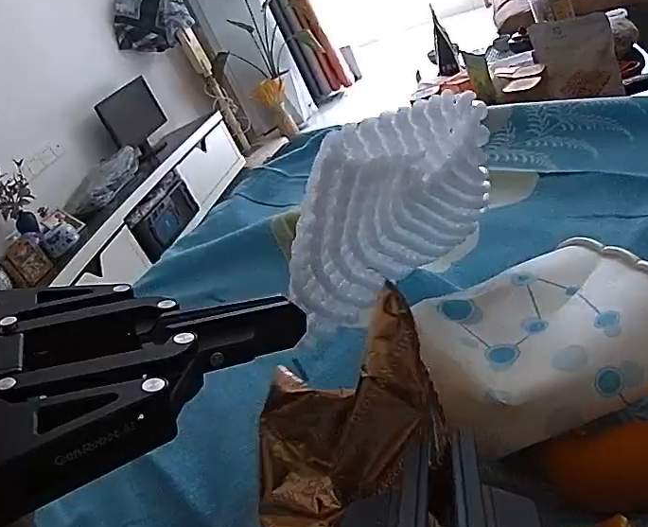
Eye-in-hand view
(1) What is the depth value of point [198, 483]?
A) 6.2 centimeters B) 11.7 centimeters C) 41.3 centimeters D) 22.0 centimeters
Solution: D
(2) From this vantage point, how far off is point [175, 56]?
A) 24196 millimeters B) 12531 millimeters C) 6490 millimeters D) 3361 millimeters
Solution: D
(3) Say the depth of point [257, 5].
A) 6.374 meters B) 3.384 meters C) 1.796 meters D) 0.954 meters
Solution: B
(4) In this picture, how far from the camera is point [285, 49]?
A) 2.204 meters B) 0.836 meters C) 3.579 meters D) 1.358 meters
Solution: C
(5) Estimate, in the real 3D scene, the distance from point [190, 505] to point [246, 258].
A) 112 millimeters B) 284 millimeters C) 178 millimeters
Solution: C
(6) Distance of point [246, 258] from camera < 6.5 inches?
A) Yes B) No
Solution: B
